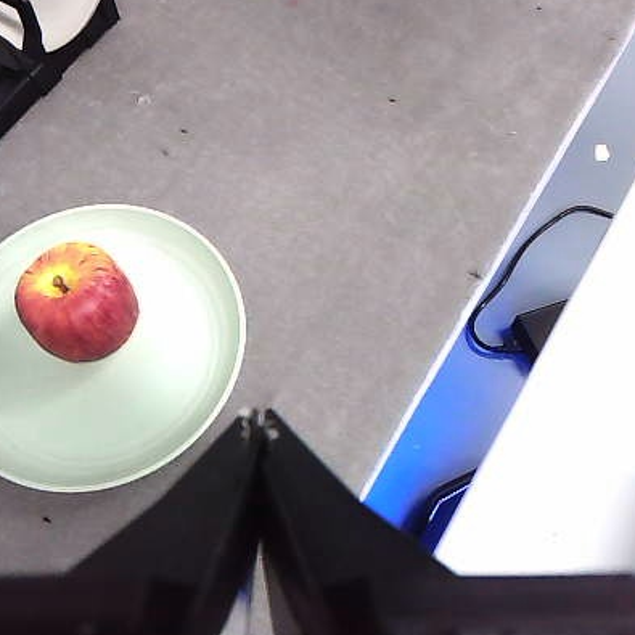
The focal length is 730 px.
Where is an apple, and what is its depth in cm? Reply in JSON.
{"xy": [77, 301], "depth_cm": 44.6}
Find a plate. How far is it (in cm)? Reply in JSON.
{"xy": [135, 401], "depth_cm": 47.6}
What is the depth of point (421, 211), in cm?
53.2
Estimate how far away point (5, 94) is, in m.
0.59
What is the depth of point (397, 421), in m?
0.46
